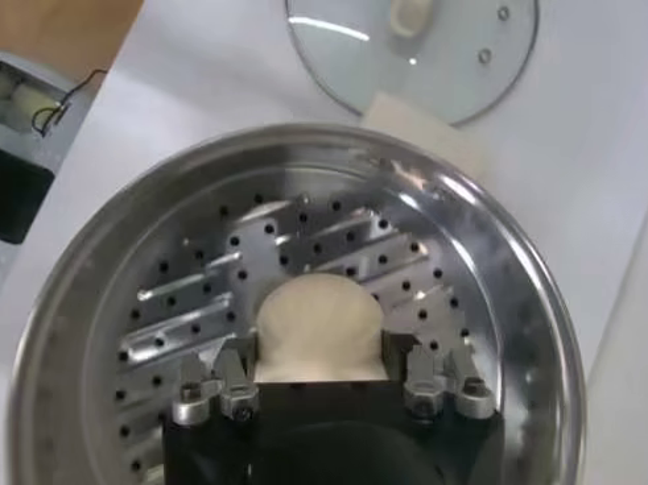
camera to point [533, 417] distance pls It's about 10.1 inches away.
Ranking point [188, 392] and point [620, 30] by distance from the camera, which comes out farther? I think point [620, 30].
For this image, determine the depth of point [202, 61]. 17.3 inches.
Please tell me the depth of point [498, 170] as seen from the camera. The depth is 19.0 inches.
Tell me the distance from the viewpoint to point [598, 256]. 19.1 inches from the camera.
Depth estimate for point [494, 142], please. Around 19.1 inches.
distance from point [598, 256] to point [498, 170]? Around 5.8 inches.
